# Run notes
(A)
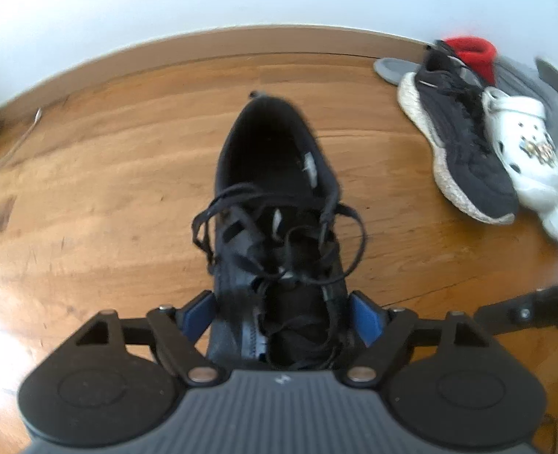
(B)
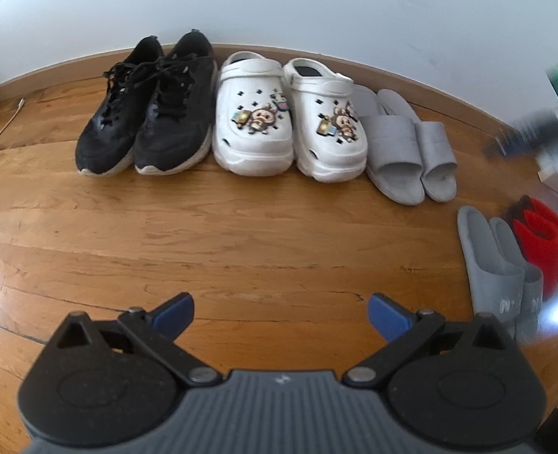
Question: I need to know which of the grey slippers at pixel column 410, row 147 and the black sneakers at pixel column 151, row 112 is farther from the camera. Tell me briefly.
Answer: The grey slippers, by depth.

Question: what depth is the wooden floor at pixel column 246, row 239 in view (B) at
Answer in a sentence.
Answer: The wooden floor at pixel column 246, row 239 in view (B) sits about 337 millimetres away.

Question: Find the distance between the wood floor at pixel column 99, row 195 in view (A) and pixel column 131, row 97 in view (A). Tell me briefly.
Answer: ~194 millimetres

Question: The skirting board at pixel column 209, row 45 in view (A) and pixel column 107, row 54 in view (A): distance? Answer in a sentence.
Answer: The distance is about 188 millimetres.

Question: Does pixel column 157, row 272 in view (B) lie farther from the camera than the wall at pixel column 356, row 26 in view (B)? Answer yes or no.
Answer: no

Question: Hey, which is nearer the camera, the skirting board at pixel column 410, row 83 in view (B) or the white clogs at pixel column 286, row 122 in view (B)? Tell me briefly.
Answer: the white clogs

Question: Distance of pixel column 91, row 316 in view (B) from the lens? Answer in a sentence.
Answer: That's 262 millimetres.

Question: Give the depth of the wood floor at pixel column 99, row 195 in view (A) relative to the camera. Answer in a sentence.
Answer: The camera is 242 millimetres from the wood floor at pixel column 99, row 195 in view (A).

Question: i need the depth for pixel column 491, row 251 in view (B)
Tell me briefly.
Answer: Estimated at 391 millimetres.

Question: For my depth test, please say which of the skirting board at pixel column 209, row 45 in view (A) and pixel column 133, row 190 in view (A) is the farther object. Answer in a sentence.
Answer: The skirting board at pixel column 209, row 45 in view (A) is the farther one.

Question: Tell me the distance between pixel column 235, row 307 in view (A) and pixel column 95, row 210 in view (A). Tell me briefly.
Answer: Roughly 203 millimetres in a straight line.

